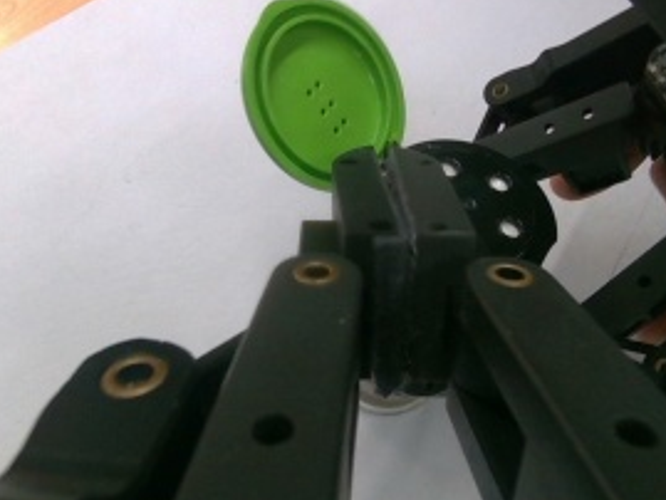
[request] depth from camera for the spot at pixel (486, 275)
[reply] around 8.0 cm
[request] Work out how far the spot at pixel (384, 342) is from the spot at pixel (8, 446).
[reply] around 15.1 cm
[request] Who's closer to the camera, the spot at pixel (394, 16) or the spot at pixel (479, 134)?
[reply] the spot at pixel (479, 134)
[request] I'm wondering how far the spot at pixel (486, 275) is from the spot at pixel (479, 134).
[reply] around 9.8 cm
